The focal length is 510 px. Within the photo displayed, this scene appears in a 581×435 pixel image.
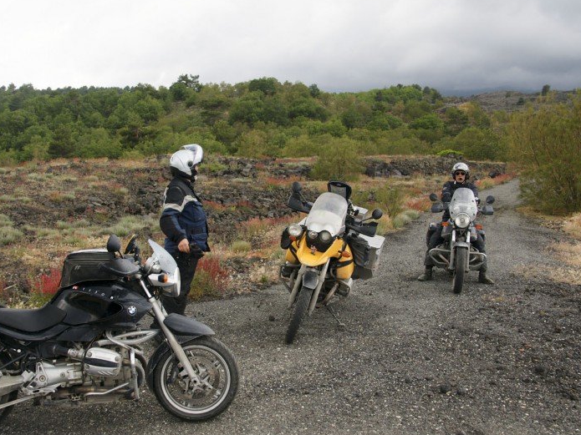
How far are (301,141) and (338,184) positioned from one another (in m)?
46.9

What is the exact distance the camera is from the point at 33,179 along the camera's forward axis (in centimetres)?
2576

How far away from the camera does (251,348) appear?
5208 millimetres

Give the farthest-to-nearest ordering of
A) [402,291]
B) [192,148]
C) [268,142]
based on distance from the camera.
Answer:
[268,142]
[402,291]
[192,148]

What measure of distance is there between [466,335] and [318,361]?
183 cm

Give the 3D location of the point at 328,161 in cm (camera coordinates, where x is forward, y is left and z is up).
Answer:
(3361, -248, 368)

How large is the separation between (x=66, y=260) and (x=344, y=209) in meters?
3.34

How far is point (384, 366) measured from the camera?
480 centimetres

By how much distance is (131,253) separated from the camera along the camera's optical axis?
402cm

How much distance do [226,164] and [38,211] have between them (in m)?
19.2

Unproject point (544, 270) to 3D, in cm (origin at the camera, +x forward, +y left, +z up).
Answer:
(888, -426, -89)

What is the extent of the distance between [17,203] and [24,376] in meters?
18.2

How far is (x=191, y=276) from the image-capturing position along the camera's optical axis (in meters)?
5.15

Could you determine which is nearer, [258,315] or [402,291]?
[258,315]

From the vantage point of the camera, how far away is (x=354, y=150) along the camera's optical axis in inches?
1347

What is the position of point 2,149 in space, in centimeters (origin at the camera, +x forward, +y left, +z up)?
(7340, 4343, 1033)

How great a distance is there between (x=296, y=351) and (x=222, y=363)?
158 cm

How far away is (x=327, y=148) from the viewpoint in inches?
1345

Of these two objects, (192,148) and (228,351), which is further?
(192,148)

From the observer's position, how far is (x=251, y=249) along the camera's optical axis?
1106 centimetres

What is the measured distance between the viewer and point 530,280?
26.9 ft

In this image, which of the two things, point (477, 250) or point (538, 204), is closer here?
point (477, 250)

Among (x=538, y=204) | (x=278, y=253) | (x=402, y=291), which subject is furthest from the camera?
(x=538, y=204)
